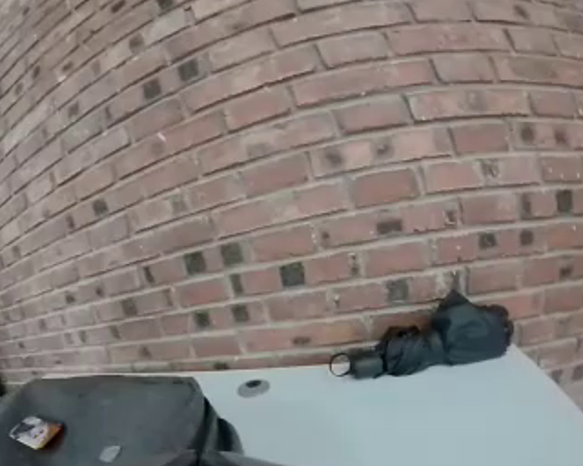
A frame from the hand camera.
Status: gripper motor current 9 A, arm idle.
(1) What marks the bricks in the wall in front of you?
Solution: Dark, roughly square patches are scattered across the reddish bricks.
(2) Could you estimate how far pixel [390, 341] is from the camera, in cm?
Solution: about 40.6 centimetres
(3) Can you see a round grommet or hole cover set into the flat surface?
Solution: Yes, there is a round grey one near the wall side of the surface.
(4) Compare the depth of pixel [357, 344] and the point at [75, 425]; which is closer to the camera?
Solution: the point at [75, 425]
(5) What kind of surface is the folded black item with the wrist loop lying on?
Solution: A smooth white tabletop
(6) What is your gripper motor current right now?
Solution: 9 A
